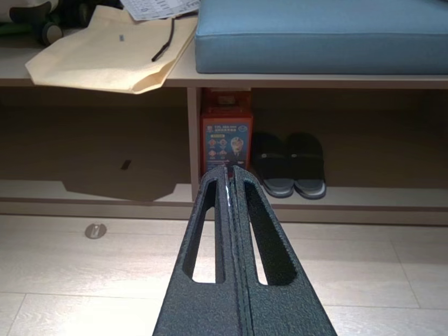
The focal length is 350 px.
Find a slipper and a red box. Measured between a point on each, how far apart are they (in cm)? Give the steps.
Slipper: pixel (306, 153), depth ≈ 104.2 cm
Red box: pixel (226, 103), depth ≈ 95.4 cm
Offset in the image plane ≈ 27.5 cm
Depth offset = 104.2 − 95.4 = 8.8 cm
Distance = √(offset in the image plane² + depth offset²) = √(27.5² + 8.8²) = 28.9 cm
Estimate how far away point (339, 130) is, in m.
1.187
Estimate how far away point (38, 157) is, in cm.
111.5
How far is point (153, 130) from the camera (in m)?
1.202
